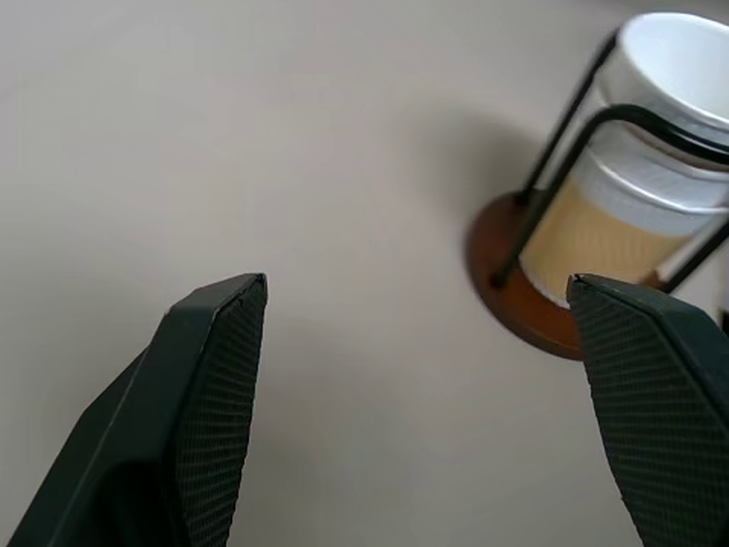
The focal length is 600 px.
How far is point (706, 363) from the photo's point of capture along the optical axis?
69 millimetres

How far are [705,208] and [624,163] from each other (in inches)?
1.42

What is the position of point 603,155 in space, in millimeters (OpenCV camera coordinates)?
(93, -46, 233)

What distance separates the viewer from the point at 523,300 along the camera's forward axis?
0.925 ft

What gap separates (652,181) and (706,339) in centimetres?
17.3

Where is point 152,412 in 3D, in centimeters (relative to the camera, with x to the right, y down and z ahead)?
(-2.2, 1.5, 6.3)

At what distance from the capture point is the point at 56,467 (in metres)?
0.061

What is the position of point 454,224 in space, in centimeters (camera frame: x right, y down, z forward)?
(4.7, -2.6, 31.4)

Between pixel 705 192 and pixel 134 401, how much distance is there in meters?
0.224

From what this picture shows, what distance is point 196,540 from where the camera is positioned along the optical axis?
6.7 cm

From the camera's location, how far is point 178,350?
7.1 centimetres

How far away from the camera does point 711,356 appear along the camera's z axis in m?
0.070

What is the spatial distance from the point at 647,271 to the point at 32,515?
263 millimetres

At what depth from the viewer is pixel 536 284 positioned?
28.8 centimetres

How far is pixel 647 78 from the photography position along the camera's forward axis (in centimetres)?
21.1

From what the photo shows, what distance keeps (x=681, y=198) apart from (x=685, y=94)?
3.9 centimetres

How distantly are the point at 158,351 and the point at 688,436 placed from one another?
0.200 feet

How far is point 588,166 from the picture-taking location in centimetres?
24.0
